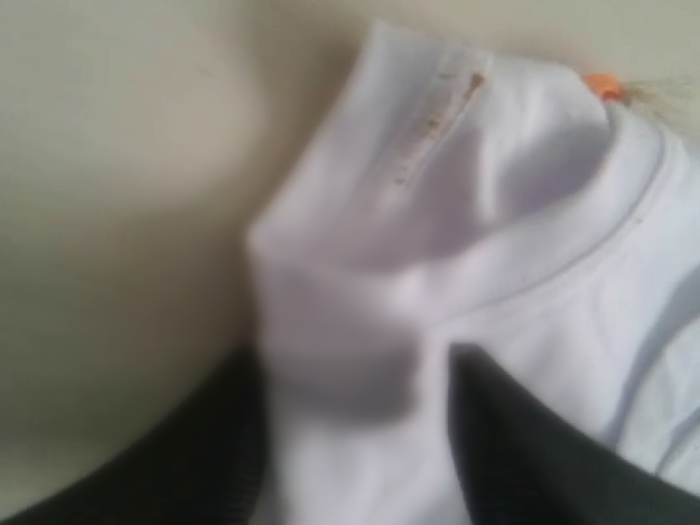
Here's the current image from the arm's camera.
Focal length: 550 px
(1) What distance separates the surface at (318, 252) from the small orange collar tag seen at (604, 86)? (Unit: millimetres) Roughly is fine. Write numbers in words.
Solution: Ninety-eight millimetres
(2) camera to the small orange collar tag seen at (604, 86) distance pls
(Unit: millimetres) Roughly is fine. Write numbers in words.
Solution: One hundred fifty-three millimetres
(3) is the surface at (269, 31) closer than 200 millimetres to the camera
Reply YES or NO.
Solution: YES
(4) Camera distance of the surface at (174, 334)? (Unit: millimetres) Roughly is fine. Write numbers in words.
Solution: One hundred fifteen millimetres
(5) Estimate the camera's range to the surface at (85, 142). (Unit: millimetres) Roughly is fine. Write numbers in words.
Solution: One hundred one millimetres
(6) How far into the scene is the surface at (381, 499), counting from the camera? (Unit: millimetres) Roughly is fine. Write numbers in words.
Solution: One hundred thirty millimetres
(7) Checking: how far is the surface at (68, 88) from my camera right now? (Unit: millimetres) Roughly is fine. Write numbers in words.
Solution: Ninety-eight millimetres
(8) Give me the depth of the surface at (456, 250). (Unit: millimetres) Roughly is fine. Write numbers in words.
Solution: One hundred twenty-seven millimetres
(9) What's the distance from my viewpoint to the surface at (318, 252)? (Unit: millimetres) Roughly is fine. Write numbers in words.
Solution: One hundred fifteen millimetres
